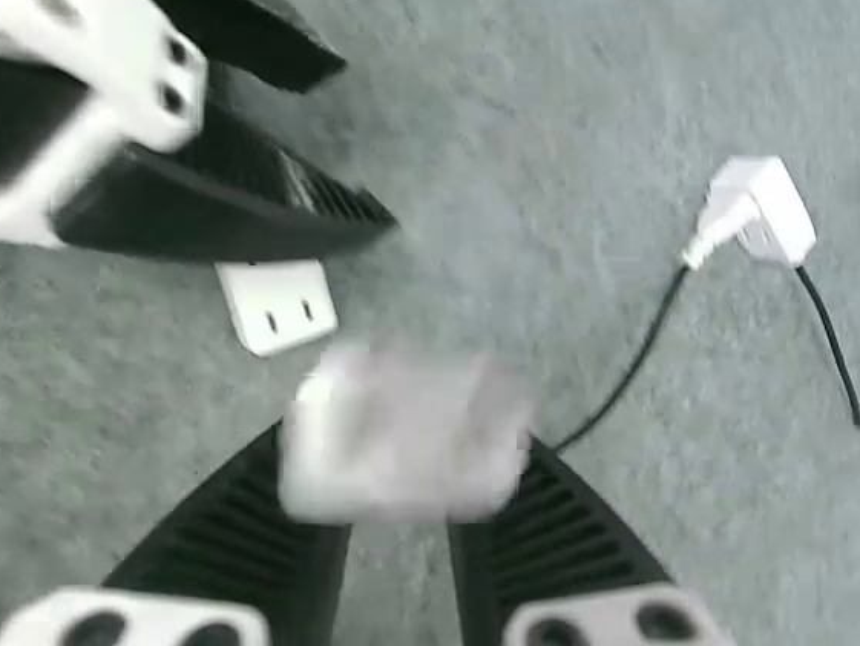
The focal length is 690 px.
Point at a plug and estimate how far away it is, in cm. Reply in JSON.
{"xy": [754, 204], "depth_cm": 30.1}
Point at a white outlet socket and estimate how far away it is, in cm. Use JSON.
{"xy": [281, 304], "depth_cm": 21.8}
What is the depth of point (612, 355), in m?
0.30
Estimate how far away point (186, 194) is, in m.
0.12
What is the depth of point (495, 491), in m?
0.10
